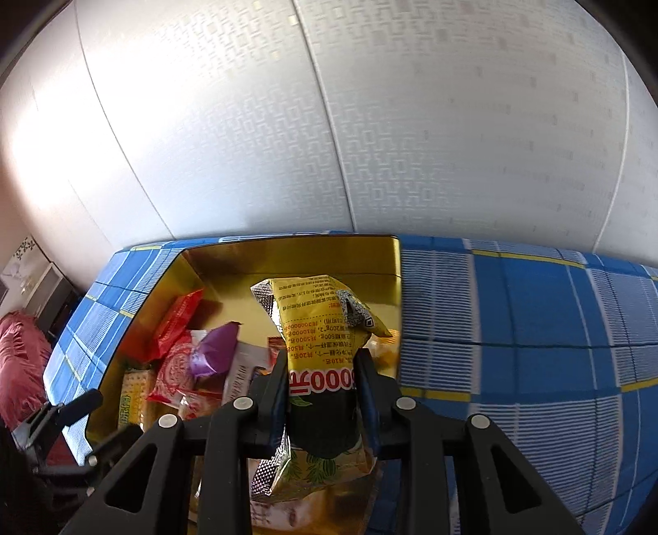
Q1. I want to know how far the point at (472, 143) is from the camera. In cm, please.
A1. The depth is 20.5cm.

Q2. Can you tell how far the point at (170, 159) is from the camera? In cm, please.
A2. 32.1cm.

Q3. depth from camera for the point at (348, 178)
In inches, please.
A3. About 11.4in from the camera.

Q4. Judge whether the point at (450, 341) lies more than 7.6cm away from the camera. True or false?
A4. true

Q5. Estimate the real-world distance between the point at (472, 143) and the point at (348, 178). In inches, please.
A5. 6.2in or so.

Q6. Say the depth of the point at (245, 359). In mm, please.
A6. Roughly 215mm.

